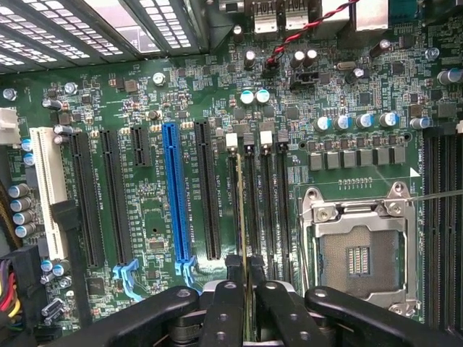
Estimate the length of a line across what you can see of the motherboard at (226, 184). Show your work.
Actual size ≈ 26.8 cm
Endpoints: (28, 198), (427, 170)
Apparent size = √((427 − 28)² + (198 − 170)²) = 400 px
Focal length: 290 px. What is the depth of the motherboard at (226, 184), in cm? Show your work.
Depth = focal length × actual size ÷ apparent size = 290 × 26.8 ÷ 400 = 19.4 cm
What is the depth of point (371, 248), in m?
0.187
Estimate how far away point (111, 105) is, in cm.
18.6
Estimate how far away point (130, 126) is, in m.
0.187
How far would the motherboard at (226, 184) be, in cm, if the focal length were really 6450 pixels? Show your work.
Depth = focal length × actual size ÷ apparent size = 6450 × 26.8 ÷ 400 = 432.1 cm
